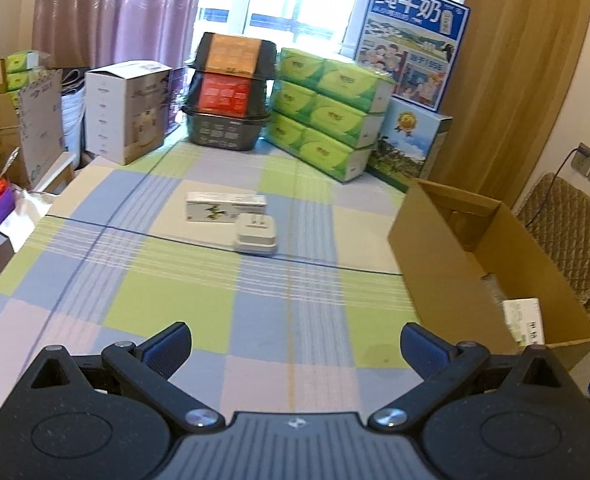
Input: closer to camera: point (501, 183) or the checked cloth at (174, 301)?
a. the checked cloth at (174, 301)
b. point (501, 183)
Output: a
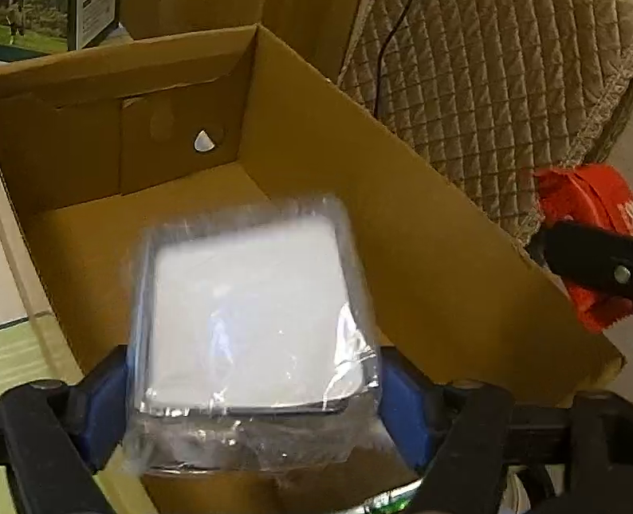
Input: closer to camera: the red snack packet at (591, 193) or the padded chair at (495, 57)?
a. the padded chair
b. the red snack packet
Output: b
